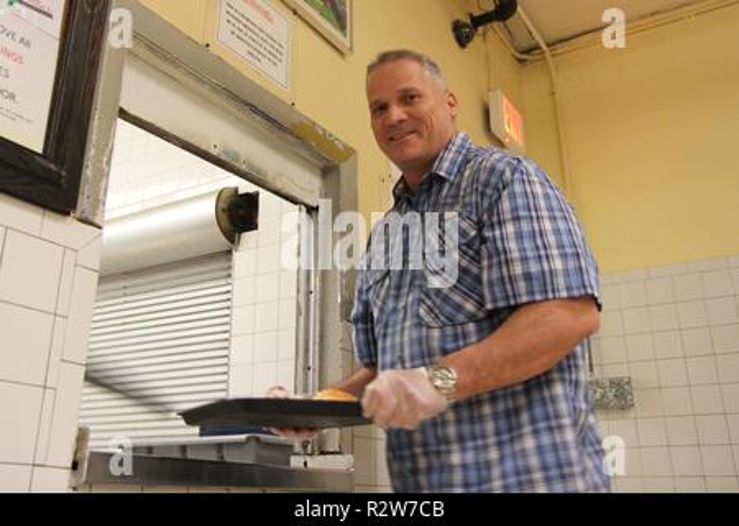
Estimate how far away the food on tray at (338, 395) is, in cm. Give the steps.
Edge pixels: (314, 395), (357, 397)
Actual size ≈ 6.8 cm
Size in the image = sqrt((357 - 314)^2 + (397 - 395)^2) = 43 px
Focal length ≈ 710 px
Depth = focal length * actual size / size in the image = 710 * 6.8 / 43 = 112.3 cm
